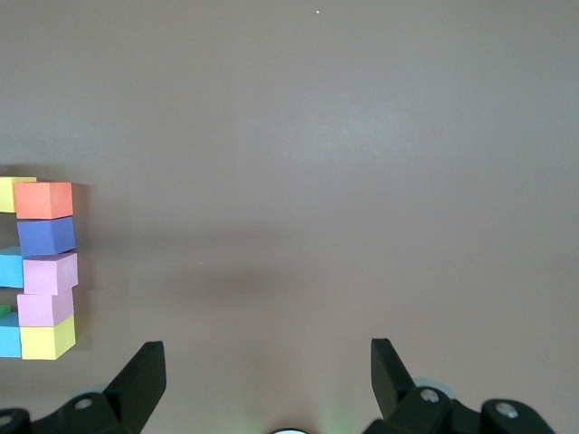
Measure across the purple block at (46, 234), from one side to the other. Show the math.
Real size: about 6.0 cm
Edge pixels: (45, 219), (48, 254)
Size in the image = sqrt((48 - 45)^2 + (254 - 219)^2) = 35 px
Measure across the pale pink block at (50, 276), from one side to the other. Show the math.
Real size: about 6.7 cm
Edge pixels: (49, 256), (51, 294)
Size in the image = sqrt((51 - 49)^2 + (294 - 256)^2) = 38 px
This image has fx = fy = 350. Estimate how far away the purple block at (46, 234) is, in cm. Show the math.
Distance = focal length * real size / size in the image = 350 * 6.0 / 35 = 60.0 cm
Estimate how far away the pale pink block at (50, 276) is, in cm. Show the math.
Distance = focal length * real size / size in the image = 350 * 6.7 / 38 = 61.7 cm
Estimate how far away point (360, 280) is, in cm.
67.0
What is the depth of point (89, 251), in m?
0.667
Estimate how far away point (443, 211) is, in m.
0.650
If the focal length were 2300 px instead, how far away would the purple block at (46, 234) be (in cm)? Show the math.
Distance = focal length * real size / size in the image = 2300 * 6.0 / 35 = 394.3 cm
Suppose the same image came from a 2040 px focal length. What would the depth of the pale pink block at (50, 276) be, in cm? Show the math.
Distance = focal length * real size / size in the image = 2040 * 6.7 / 38 = 359.7 cm
